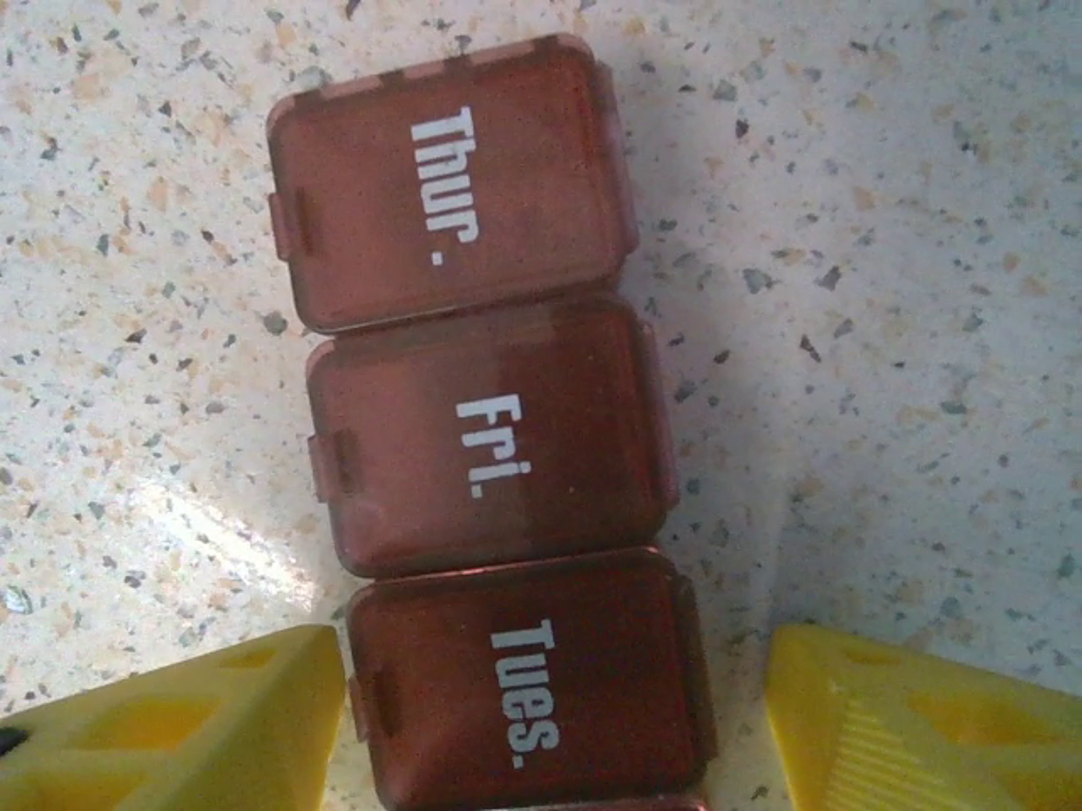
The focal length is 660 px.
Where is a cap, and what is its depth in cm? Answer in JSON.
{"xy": [452, 185], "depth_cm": 7.6}
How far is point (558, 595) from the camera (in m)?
0.08
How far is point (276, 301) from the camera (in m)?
0.10
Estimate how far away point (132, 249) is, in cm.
10.1
